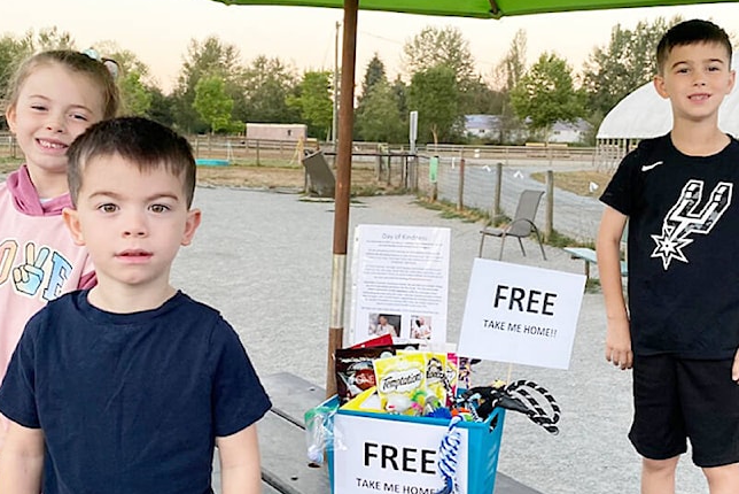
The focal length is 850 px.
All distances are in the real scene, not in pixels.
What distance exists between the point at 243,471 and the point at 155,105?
65.1 m

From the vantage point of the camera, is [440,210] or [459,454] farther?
[440,210]

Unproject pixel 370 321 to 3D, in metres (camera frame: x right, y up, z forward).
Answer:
(0.00, -0.19, 2.22)

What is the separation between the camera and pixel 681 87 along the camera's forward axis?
2340mm

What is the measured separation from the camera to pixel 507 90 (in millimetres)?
75883

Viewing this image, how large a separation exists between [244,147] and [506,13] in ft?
134

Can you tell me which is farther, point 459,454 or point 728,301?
point 728,301

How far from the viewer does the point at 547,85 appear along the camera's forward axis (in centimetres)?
6560

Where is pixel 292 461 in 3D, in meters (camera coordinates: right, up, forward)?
(-0.22, -0.61, 2.39)

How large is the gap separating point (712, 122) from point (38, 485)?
6.26 feet

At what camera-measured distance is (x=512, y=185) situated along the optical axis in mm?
24812

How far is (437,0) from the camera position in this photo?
3317 millimetres

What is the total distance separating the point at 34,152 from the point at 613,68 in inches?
3027

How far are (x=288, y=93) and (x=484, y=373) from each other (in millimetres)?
68003

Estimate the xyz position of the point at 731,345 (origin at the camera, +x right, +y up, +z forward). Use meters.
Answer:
(1.00, -0.27, 2.31)

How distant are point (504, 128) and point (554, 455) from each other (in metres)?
66.0

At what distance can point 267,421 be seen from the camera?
2749 mm

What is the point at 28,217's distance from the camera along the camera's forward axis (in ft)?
6.08

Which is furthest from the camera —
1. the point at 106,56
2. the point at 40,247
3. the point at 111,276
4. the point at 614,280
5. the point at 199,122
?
the point at 199,122

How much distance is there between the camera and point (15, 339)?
5.93 feet

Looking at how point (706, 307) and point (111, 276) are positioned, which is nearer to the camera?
point (111, 276)

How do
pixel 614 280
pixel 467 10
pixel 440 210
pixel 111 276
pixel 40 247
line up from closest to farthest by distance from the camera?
1. pixel 111 276
2. pixel 40 247
3. pixel 614 280
4. pixel 467 10
5. pixel 440 210

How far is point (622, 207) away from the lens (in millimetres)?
2480
